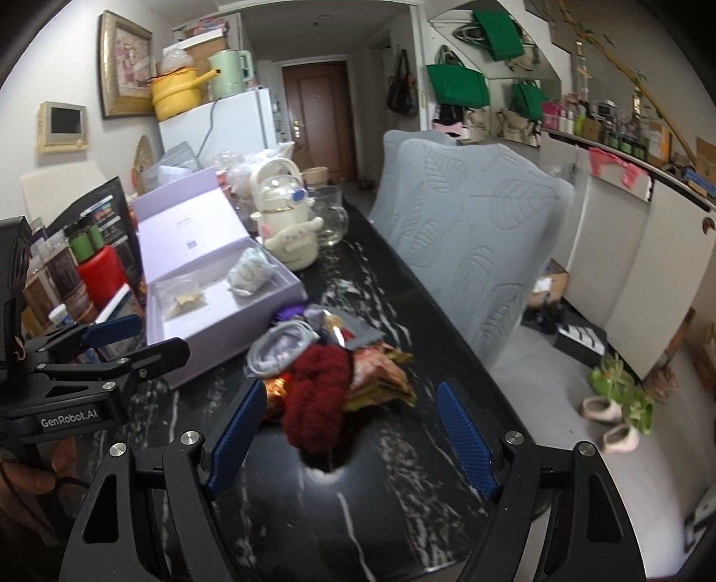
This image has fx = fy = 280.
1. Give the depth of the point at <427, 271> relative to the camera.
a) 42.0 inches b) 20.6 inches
b)
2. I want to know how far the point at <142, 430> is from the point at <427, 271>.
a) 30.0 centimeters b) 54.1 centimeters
b)
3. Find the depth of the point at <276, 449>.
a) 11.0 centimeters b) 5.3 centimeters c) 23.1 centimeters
c)
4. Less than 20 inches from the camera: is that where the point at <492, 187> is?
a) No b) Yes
b)
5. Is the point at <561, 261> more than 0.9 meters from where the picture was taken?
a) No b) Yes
b)
